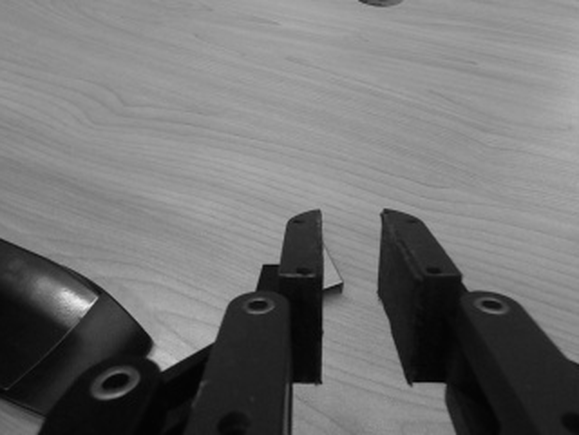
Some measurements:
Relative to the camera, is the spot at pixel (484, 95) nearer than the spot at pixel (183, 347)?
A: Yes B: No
B
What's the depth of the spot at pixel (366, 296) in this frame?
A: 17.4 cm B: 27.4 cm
A
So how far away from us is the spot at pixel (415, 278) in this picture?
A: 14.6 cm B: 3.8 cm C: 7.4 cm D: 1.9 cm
C
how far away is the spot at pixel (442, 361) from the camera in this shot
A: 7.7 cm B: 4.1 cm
A
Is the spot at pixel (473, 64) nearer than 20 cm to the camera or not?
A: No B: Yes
A
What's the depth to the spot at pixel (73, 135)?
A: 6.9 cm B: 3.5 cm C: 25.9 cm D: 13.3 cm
C
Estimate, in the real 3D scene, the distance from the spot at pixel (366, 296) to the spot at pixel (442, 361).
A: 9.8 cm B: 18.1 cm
A
